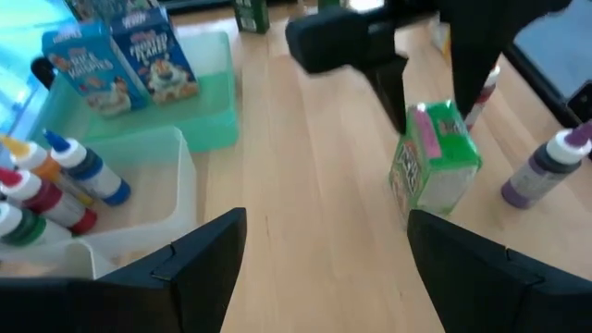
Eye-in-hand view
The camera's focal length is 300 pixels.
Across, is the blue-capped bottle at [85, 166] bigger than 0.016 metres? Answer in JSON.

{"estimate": true}

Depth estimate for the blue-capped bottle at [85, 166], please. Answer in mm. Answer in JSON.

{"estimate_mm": 312}

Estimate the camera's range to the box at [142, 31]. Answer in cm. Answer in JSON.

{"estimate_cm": 38.5}

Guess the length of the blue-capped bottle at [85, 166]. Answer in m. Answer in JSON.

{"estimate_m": 0.114}

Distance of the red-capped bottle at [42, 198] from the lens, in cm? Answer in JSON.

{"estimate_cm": 30.1}

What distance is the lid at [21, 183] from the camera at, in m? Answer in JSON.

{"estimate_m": 0.285}

